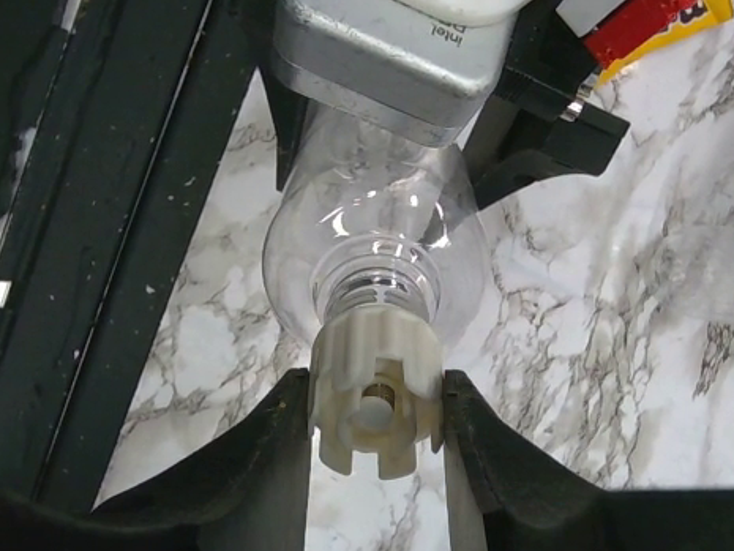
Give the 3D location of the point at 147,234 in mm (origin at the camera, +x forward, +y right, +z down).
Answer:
(387, -133, -25)

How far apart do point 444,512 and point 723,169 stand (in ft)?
1.035

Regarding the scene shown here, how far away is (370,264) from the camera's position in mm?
163

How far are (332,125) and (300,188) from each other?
0.070ft

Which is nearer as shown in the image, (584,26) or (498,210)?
(584,26)

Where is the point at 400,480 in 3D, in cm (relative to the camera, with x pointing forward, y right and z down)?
(42.4, 2.3, 14.3)

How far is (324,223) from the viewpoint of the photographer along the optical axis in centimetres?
17.2

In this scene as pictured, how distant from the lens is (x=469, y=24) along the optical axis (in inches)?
4.27

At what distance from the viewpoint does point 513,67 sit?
11.2 cm

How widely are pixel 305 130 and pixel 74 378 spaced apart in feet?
0.832

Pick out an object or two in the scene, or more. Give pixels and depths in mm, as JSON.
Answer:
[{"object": "pale cap", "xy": [379, 382], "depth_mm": 138}]

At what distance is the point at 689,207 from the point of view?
0.429 m

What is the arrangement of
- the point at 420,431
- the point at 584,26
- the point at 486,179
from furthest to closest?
the point at 486,179 > the point at 420,431 > the point at 584,26

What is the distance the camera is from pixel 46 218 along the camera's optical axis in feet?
1.230

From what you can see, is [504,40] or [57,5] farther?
[57,5]

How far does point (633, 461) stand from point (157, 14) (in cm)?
44.0

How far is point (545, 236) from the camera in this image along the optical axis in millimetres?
417

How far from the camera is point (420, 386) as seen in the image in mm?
136
